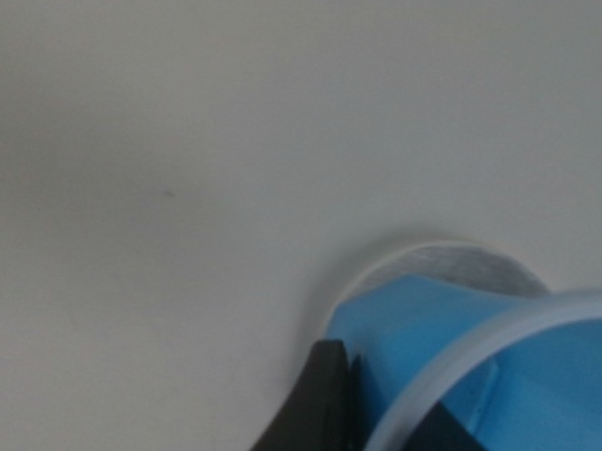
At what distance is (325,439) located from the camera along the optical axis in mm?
82

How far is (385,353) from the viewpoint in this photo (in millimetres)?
108

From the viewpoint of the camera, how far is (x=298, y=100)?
0.653 ft

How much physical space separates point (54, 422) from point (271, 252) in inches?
3.48

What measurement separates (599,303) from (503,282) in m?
0.03

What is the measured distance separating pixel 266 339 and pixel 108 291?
5.2cm

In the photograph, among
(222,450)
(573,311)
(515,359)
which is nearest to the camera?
(515,359)

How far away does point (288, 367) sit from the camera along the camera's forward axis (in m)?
0.21

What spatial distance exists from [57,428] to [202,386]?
4.8 centimetres

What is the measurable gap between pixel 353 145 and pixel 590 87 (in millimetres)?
80

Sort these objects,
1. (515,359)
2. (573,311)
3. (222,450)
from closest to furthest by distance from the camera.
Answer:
1. (515,359)
2. (573,311)
3. (222,450)

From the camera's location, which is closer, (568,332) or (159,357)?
(568,332)

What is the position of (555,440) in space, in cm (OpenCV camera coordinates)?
(6.5, 5.5, 15.7)

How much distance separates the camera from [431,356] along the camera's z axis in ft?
0.53

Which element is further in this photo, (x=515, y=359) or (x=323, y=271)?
(x=323, y=271)

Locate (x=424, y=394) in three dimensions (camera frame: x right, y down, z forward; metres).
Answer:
(0.018, 0.025, 0.091)

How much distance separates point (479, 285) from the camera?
20.0cm

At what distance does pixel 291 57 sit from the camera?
7.79 inches

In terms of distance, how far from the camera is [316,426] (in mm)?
85

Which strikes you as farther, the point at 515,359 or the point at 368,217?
the point at 368,217

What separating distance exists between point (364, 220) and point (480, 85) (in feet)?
0.19

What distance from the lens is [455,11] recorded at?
198 mm

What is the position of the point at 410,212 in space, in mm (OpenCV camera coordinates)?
(36, -4, 202)
